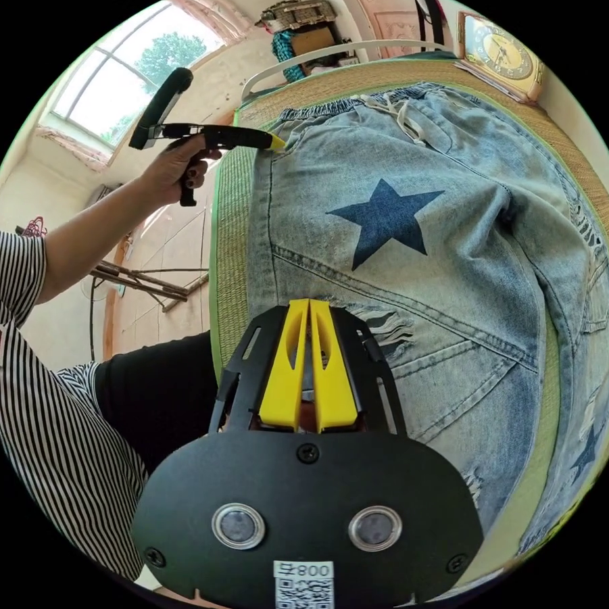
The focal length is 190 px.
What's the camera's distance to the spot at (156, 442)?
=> about 170 mm
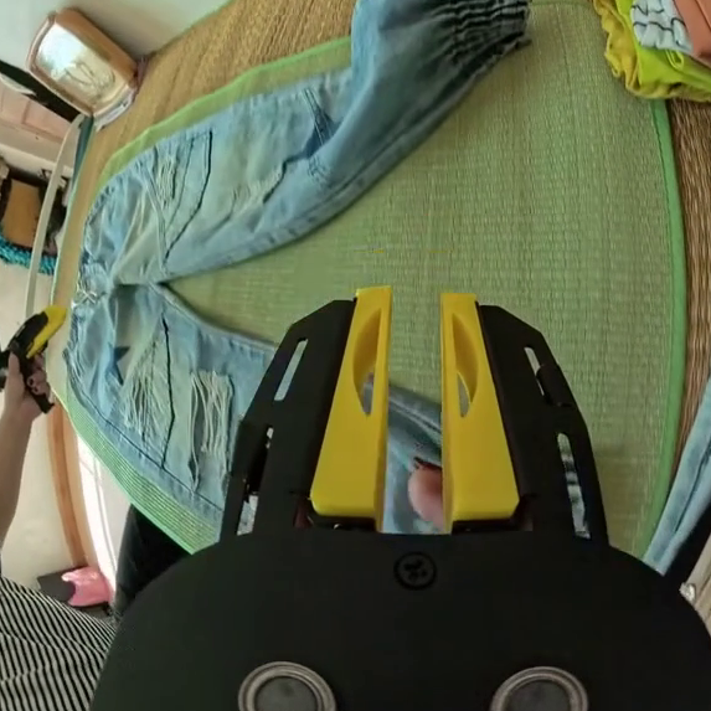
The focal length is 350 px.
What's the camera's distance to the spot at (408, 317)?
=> about 296 mm
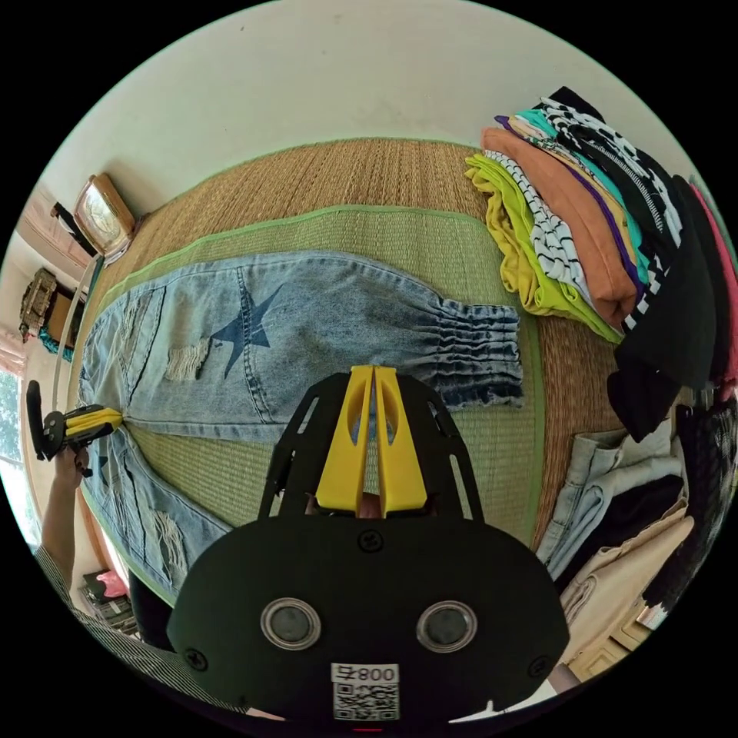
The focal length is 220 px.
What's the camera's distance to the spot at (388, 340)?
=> about 198 mm
